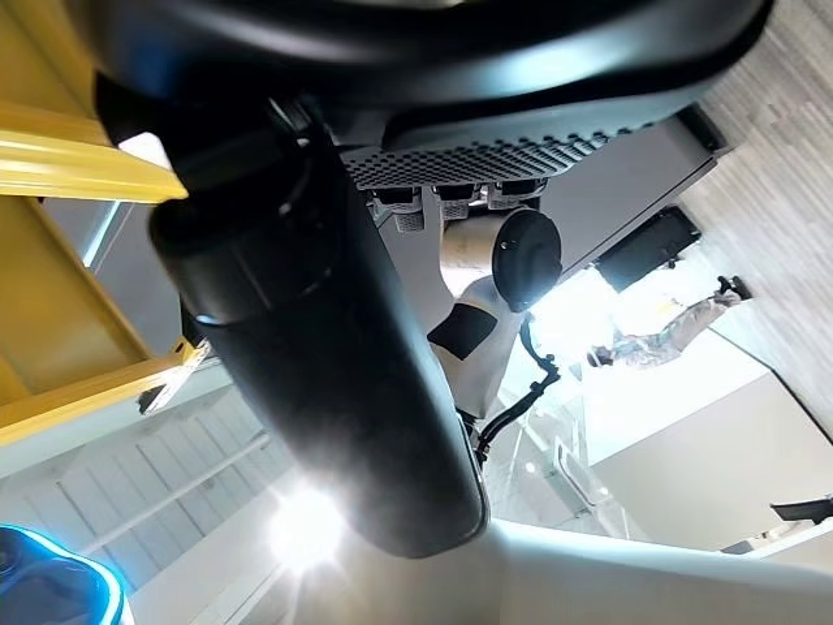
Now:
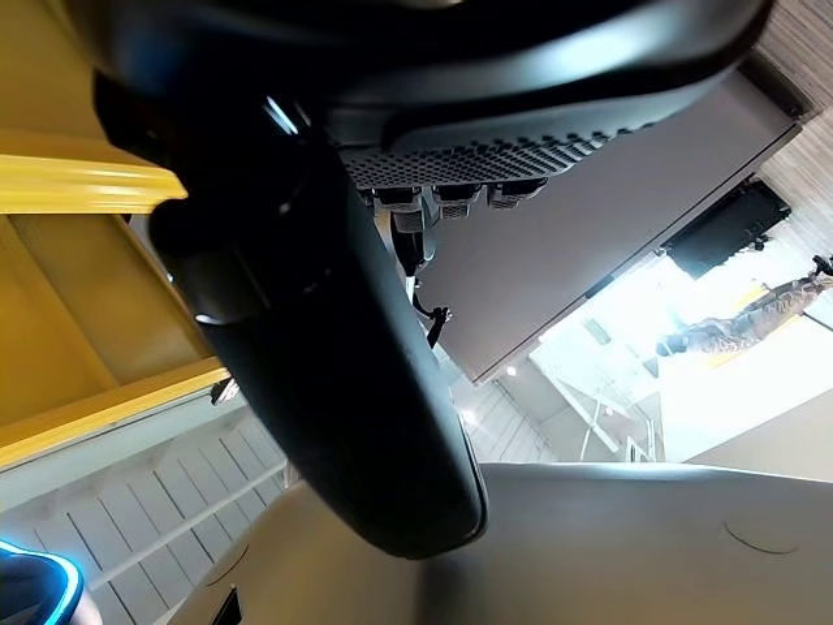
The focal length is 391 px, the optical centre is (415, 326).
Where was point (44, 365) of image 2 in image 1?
out of view
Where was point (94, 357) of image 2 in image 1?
[1, 363]
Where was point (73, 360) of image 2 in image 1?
out of view
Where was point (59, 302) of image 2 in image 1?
out of view
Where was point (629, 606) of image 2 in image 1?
out of view
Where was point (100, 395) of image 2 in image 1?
[9, 407]
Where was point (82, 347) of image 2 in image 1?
out of view
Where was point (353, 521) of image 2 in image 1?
on the gripper
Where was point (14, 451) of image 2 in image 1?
out of view
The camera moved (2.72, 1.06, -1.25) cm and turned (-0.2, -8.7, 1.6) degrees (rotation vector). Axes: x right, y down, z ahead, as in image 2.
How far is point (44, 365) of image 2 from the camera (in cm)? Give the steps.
In image 1: out of view, so can't triangulate
Depth ≈ 45.6 cm
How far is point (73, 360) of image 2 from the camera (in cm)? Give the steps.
In image 1: out of view, so can't triangulate
Depth ≈ 48.0 cm
